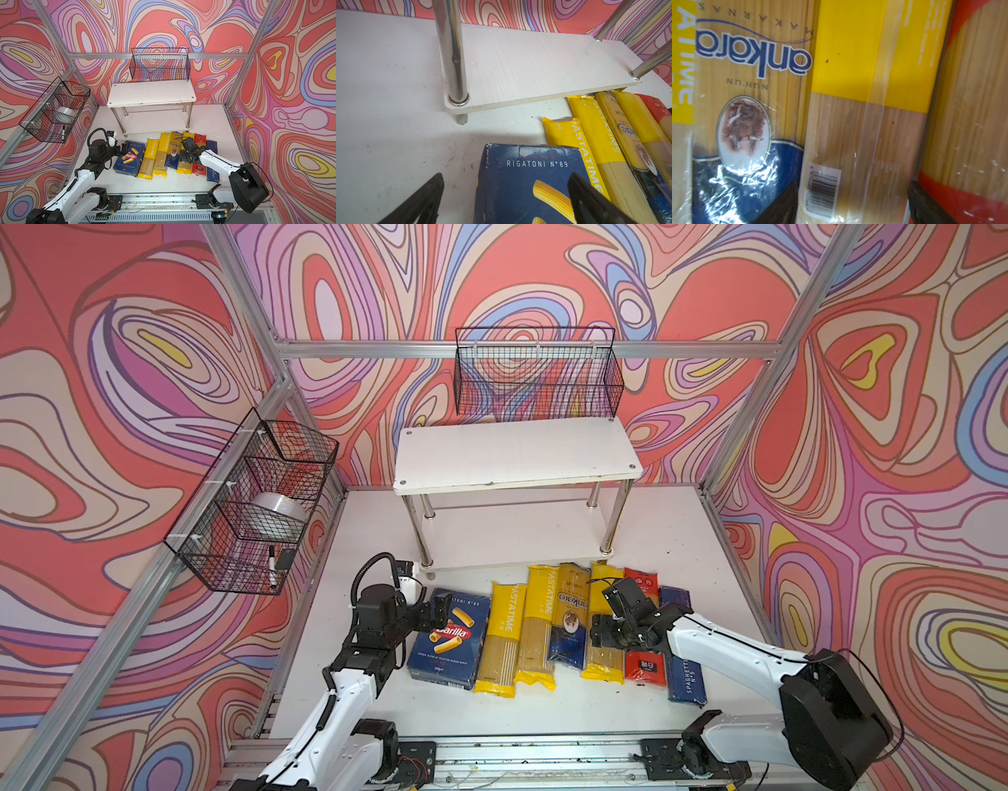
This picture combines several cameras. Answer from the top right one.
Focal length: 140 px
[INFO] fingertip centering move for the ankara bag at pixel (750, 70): left by 68 mm, up by 65 mm
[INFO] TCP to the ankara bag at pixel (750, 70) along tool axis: 38 mm
